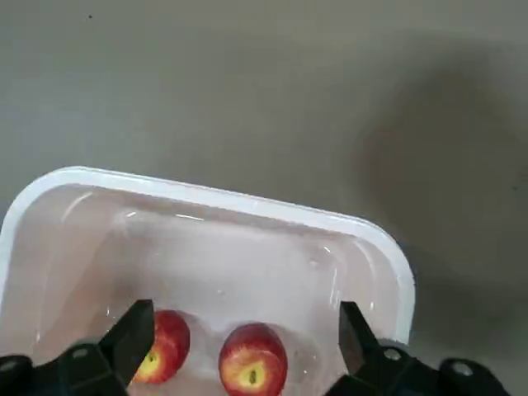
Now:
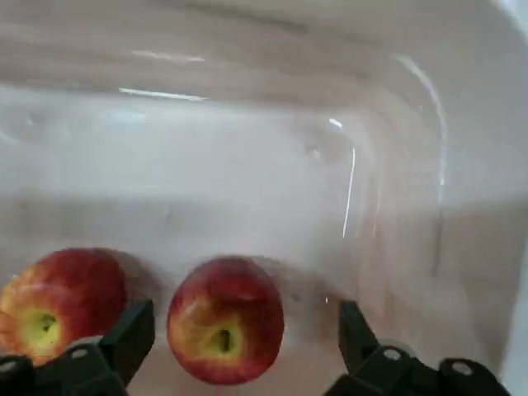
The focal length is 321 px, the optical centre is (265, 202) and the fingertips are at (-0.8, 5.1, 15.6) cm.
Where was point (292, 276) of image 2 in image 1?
[293, 340]
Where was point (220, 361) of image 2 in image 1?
[249, 389]
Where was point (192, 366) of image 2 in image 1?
[233, 391]
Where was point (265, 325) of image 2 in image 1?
[276, 369]
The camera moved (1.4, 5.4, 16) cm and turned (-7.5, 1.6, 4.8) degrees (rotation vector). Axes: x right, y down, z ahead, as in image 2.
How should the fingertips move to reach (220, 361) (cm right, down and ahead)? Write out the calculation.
Match in image 1: (249, 389)
Lens distortion: small
Corrected for the turn = (249, 389) rotated by (7.5, -1.6, -4.8) degrees = (254, 338)
Shift in x = 254 − 220 = 34 px
Pixels from centre = 254 − 265 = -11 px
Depth = (focal length × move right − pixels from centre × move ahead) / shift = (321 × 1.4 − (-11) × 16) / 34 = (449.4 − (-176)) / 34 = 625.4 / 34 = 18.4 cm
Right of the camera = (x − centre x) × depth / focal length = (220 − 265) × 18.4 / 321 = -2.6 cm
Down from the camera = (y − centre y) × depth / focal length = (361 − 202) × 18.4 / 321 = 9.1 cm
Offset = (right, down, depth) − fingertips = (-2.6, 9.1, 18.4) − (-0.8, 5.1, 15.6) = (-1.8, 4.0, 2.8) cm
Between the fingers? no
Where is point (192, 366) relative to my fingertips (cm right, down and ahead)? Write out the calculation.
Match in image 1: (233, 391)
Lens distortion: small
Corrected for the turn = (233, 391) rotated by (7.5, -1.6, -4.8) degrees = (240, 341)
Shift in x = 240 − 192 = 48 px
Pixels from centre = 240 − 265 = -25 px
Depth = (focal length × move right − pixels from centre × move ahead) / shift = (321 × 1.4 − (-25) × 16) / 48 = (449.4 − (-400)) / 48 = 849.4 / 48 = 17.7 cm
Right of the camera = (x − centre x) × depth / focal length = (192 − 265) × 17.7 / 321 = -4.0 cm
Down from the camera = (y − centre y) × depth / focal length = (366 − 202) × 17.7 / 321 = 9.0 cm
Offset = (right, down, depth) − fingertips = (-4.0, 9.0, 17.7) − (-0.8, 5.1, 15.6) = (-3.2, 3.9, 2.1) cm
Between the fingers? no
